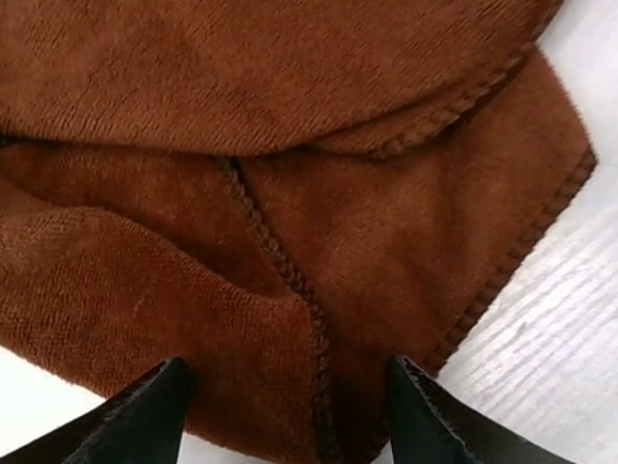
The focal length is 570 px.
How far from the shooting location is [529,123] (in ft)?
0.504

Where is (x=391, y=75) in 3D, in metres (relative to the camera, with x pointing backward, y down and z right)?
(-0.151, -0.041, 0.021)

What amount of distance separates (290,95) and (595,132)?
0.277 feet

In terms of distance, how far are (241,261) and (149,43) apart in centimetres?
6.2

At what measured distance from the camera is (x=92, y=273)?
148 millimetres

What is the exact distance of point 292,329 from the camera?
0.464 feet

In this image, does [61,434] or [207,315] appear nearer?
[61,434]

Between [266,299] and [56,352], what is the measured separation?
57mm

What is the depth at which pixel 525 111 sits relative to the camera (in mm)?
154

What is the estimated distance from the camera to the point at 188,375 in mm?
143

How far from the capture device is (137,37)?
153mm

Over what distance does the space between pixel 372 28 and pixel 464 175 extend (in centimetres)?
4.6

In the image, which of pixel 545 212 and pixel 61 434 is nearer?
pixel 61 434

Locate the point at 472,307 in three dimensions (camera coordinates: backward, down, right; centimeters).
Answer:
(-15.3, 2.1, 4.5)

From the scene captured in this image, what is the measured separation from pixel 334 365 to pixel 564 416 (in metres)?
0.066

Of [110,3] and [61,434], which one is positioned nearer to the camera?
[61,434]

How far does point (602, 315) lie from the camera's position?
0.501ft

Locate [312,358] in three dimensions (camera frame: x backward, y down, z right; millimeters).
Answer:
(-140, 32, 1)

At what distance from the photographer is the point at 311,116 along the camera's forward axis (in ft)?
0.493

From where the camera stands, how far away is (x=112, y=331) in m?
0.147

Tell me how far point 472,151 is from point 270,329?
7.3 cm
